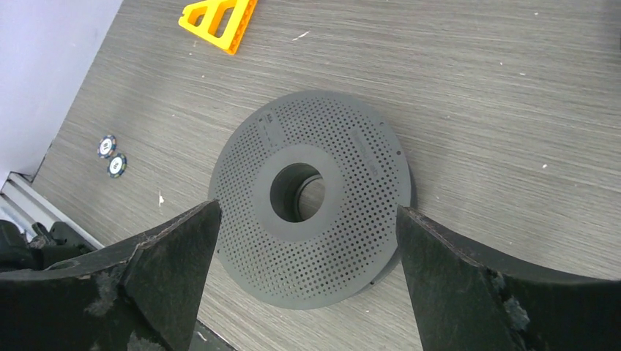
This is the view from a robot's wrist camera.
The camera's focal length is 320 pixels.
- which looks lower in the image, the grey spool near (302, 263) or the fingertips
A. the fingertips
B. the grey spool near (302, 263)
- B
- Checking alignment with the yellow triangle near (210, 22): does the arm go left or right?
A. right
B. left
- B
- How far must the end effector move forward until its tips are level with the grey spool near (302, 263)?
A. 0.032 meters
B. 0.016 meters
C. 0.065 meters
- A
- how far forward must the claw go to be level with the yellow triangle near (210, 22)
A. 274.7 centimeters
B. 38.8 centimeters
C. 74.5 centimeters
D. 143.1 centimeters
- B
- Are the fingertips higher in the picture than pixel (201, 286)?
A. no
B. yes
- B
